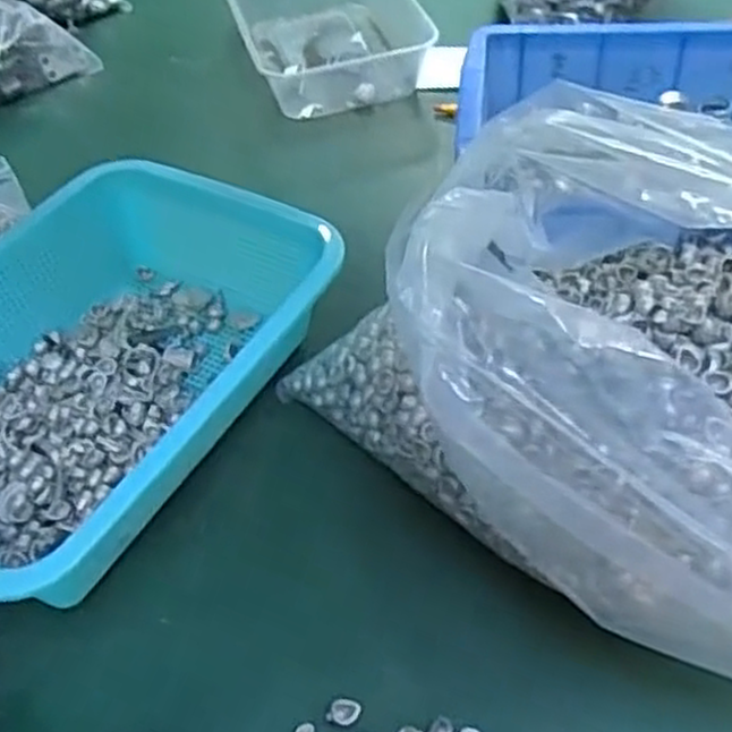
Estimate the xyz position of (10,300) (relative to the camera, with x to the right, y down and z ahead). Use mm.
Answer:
(-214, -39, 519)

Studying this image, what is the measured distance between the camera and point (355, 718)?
0.38 metres

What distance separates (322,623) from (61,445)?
0.561 ft

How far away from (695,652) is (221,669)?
0.20m

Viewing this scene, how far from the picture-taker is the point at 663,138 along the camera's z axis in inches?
14.79

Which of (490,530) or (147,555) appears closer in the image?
(490,530)

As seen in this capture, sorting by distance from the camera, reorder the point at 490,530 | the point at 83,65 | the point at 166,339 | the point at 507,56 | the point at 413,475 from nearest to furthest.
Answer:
the point at 490,530, the point at 413,475, the point at 166,339, the point at 507,56, the point at 83,65

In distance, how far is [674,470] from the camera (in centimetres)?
34.5

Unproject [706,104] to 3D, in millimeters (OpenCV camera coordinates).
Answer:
(243, -187, 621)

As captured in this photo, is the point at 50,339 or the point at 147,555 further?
the point at 50,339

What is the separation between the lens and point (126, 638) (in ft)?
1.36

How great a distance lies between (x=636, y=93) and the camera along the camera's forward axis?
620mm

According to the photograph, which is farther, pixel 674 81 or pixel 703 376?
pixel 674 81

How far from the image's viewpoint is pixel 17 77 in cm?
71.8

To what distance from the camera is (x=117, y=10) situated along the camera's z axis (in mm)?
828

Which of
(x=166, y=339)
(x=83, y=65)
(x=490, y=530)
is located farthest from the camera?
(x=83, y=65)

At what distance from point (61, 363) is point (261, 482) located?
14.5cm

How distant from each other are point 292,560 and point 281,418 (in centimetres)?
8.7

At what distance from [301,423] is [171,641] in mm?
140

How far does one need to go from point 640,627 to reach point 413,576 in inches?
4.74

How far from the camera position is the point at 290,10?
0.80 metres

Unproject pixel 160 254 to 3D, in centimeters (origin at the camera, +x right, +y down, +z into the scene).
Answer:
(-13.5, -7.4, 56.9)

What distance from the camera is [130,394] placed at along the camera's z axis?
497 millimetres
